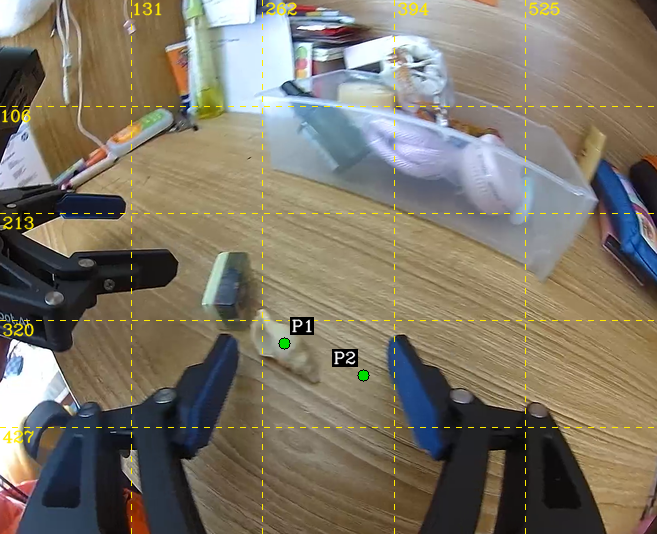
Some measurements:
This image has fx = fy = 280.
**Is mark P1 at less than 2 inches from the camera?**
no

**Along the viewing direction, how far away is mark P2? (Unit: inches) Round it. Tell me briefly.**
The range from the camera to mark P2 is 5 inches.

